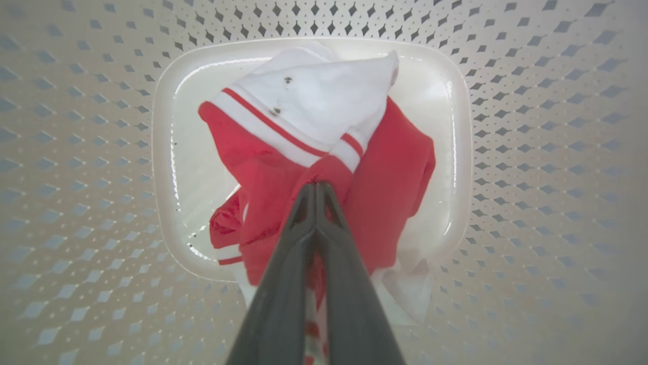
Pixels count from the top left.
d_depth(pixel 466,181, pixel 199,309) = 3.1 cm
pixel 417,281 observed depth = 17.3 cm
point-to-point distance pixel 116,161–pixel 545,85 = 26.4 cm
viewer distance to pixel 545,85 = 13.8 cm
